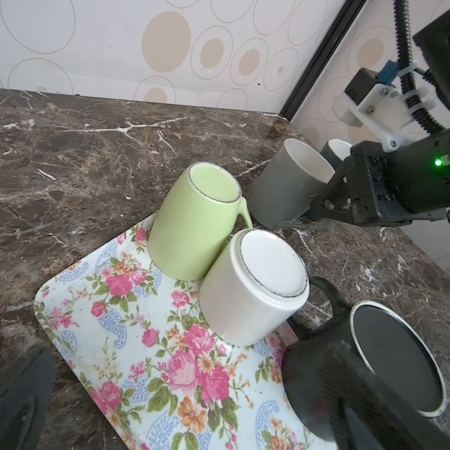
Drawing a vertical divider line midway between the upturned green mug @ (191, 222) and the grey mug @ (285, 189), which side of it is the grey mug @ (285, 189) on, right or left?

right

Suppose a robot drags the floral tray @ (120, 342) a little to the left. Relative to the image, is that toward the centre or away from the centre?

away from the centre

